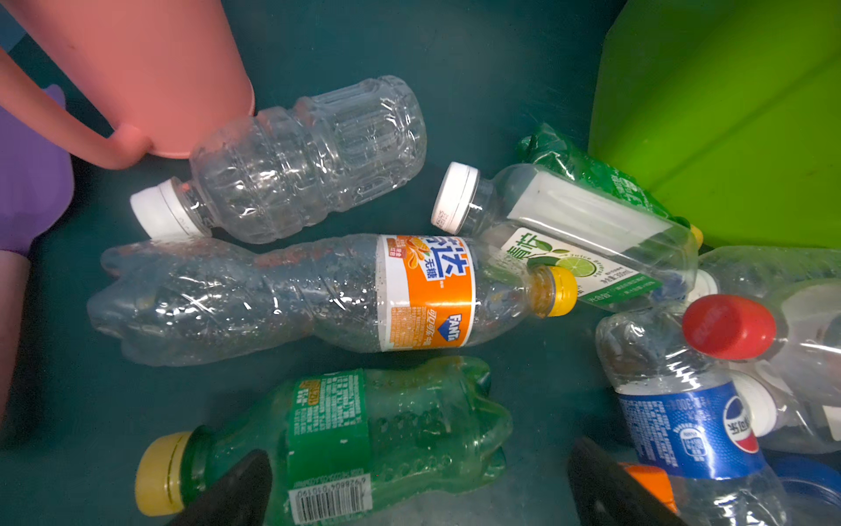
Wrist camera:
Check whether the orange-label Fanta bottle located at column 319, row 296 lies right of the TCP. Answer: no
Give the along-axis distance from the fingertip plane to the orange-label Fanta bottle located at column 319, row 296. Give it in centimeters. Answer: Close to 6.4 cm.
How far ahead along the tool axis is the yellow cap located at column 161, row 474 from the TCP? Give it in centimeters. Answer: 1.4 cm.
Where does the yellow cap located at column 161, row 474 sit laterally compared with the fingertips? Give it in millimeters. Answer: Probably 101 mm left.
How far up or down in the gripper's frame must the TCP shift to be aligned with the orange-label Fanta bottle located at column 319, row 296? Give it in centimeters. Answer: Move the gripper 2.0 cm up.
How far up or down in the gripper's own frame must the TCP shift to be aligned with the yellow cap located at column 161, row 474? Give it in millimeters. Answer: You'd move 29 mm down.
